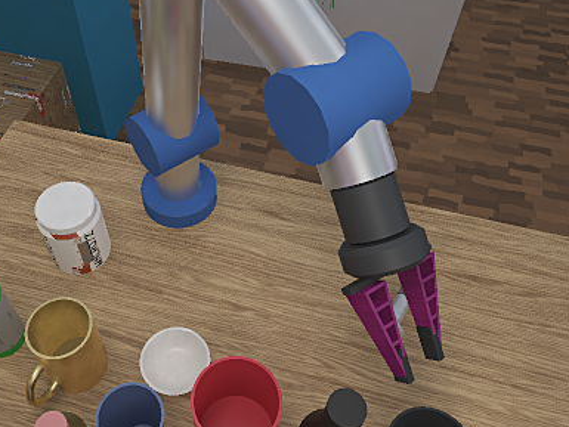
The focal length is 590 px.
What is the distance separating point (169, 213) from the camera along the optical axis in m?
0.787

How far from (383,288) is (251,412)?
0.268 m

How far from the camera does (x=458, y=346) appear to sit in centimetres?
74.6

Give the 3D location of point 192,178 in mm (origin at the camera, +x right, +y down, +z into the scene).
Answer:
(-125, -48, 775)

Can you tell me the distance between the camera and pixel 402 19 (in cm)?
187.5

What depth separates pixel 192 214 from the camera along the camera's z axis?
0.794 m

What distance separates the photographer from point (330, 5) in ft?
6.141

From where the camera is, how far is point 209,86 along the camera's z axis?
204.6cm

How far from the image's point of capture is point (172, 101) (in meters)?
0.633

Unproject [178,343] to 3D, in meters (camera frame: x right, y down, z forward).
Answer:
(-0.131, 0.157, 0.707)

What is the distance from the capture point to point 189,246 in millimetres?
799
